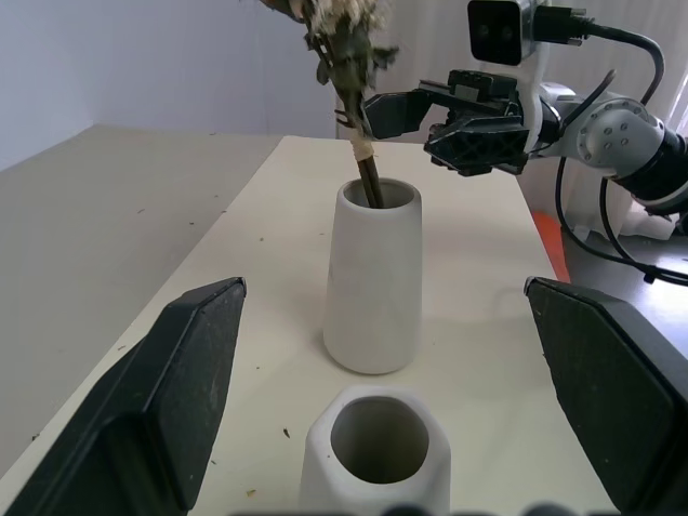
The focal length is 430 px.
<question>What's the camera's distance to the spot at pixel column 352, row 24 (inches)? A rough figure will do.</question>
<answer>Maybe 9 in.</answer>
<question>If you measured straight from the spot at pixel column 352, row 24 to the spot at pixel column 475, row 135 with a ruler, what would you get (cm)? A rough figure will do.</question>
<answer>Estimated: 9 cm.</answer>
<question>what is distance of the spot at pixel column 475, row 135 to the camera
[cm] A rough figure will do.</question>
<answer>About 23 cm from the camera.</answer>
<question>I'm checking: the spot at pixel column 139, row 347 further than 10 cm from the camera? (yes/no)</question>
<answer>no</answer>
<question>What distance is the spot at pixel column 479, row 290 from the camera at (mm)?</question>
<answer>415 mm.</answer>
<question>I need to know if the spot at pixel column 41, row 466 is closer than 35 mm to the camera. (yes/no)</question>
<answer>no</answer>
